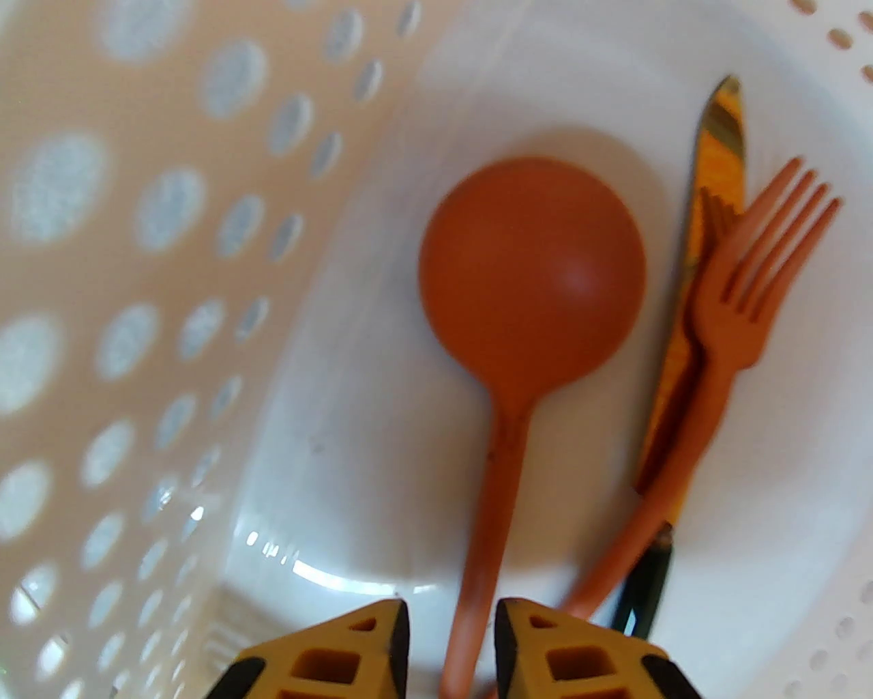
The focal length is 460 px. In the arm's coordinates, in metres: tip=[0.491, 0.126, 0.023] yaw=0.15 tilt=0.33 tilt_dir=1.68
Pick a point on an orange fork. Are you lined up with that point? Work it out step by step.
Orange fork: pixel (737, 307)
Where the gripper would land: (452, 584)
Offset right in the image ≈ 0.063 m
Offset up in the image ≈ 0.064 m
Image right, in the arm's axes = (cos(yaw), sin(yaw)) = (cos(0.15), sin(0.15)) = (0.989, 0.149)
Image up, in the arm's axes = (-sin(yaw), cos(yaw)) = (-0.149, 0.989)
Move = offset right · image right + offset up · image up = 0.063 · (0.989, 0.149) + 0.064 · (-0.149, 0.989) = (0.053, 0.073) m
New position = tip + move = (0.491, 0.126) + (0.053, 0.073) = (0.544, 0.199) m
Length of the move = √(0.053² + 0.073²) = 0.090 m
Lined up (within 0.02 m)? 0.090 ≥ 0.02, so no
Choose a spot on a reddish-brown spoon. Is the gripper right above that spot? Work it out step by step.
Reddish-brown spoon: pixel (533, 272)
Where the gripper would land: (452, 584)
Offset right in the image ≈ 0.014 m
Offset up in the image ≈ 0.069 m
Image right, in the arm's axes = (cos(yaw), sin(yaw)) = (cos(0.15), sin(0.15)) = (0.989, 0.149)
Image up, in the arm's axes = (-sin(yaw), cos(yaw)) = (-0.149, 0.989)
Move = offset right · image right + offset up · image up = 0.014 · (0.989, 0.149) + 0.069 · (-0.149, 0.989) = (0.004, 0.070) m
New position = tip + move = (0.491, 0.126) + (0.004, 0.070) = (0.495, 0.196) m
Length of the move = √(0.004² + 0.070²) = 0.070 m
Lined up (within 0.02 m)? 0.070 ≥ 0.02, so no
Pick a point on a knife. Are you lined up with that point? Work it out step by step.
Knife: pixel (717, 170)
Where the gripper would land: (452, 584)
Offset right in the image ≈ 0.060 m
Offset up in the image ≈ 0.096 m
Image right, in the arm's axes = (cos(yaw), sin(yaw)) = (cos(0.15), sin(0.15)) = (0.989, 0.149)
Image up, in the arm's axes = (-sin(yaw), cos(yaw)) = (-0.149, 0.989)
Move = offset right · image right + offset up · image up = 0.060 · (0.989, 0.149) + 0.096 · (-0.149, 0.989) = (0.045, 0.104) m
New position = tip + move = (0.491, 0.126) + (0.045, 0.104) = (0.536, 0.230) m
Length of the move = √(0.045² + 0.104²) = 0.113 m
Lined up (within 0.02 m)? 0.113 ≥ 0.02, so no
